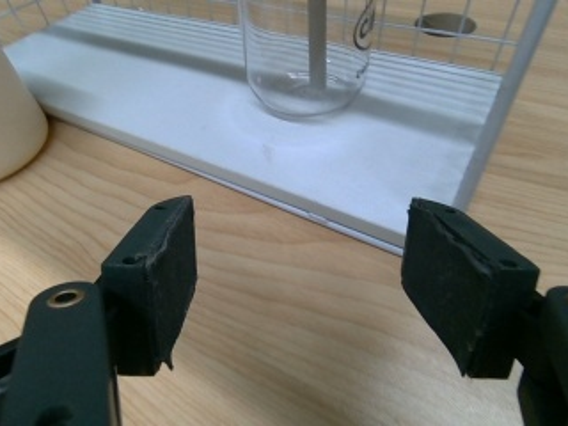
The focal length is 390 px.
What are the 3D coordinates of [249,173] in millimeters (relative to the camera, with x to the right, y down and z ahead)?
(-18, -21, 201)

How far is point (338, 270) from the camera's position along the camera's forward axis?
17.8 cm

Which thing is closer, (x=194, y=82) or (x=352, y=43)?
(x=352, y=43)

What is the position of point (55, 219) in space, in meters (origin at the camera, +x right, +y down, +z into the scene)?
(-0.129, 0.003, 0.211)

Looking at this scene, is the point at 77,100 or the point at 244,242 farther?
the point at 77,100

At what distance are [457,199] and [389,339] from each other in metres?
0.072

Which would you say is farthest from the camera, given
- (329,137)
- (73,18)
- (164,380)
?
(73,18)

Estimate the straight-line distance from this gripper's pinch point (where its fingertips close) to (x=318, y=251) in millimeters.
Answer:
75

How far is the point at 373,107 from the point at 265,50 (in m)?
0.075

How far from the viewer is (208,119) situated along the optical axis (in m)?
0.235

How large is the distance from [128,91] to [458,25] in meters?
0.275

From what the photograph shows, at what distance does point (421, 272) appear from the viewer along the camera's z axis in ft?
0.312

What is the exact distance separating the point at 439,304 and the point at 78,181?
21.8 cm

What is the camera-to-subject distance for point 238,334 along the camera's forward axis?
0.527 ft

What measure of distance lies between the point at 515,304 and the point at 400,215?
105mm

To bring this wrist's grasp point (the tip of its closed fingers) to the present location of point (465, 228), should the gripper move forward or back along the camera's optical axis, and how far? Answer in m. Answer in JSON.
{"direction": "back", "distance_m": 0.028}

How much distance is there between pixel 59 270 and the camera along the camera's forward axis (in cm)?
18.8

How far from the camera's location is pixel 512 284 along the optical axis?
0.231 feet

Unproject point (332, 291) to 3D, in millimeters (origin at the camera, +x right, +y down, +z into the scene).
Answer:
(21, 35, 171)

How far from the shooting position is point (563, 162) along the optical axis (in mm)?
213

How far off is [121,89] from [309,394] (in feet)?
0.769

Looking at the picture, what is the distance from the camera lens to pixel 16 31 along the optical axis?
398mm

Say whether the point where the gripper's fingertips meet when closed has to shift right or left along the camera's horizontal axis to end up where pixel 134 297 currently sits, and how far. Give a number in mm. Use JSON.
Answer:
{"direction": "left", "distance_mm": 31}

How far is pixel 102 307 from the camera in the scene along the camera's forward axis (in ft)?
0.206

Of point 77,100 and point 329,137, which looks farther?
point 77,100

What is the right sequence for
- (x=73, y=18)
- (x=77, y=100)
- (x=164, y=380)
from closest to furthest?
(x=164, y=380), (x=77, y=100), (x=73, y=18)

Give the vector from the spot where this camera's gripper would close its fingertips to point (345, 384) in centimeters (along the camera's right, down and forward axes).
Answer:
(1.8, 5.8, 3.3)
